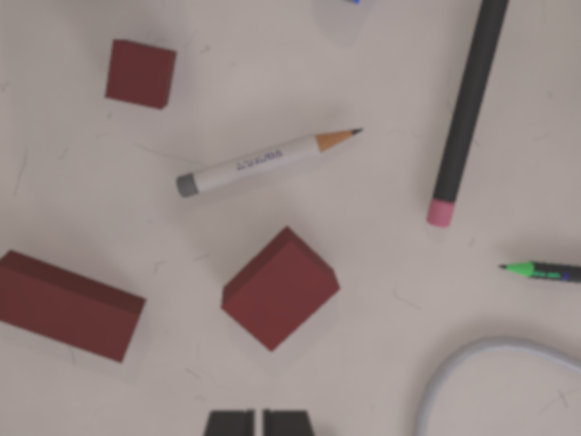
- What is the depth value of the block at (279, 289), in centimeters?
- The distance from the camera to the block at (279, 289) is 27.2 centimeters.
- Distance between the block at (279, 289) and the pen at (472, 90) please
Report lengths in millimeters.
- Straight-line distance, the block at (279, 289) to the pen at (472, 90): 117 millimeters.
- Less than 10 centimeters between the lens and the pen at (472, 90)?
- no
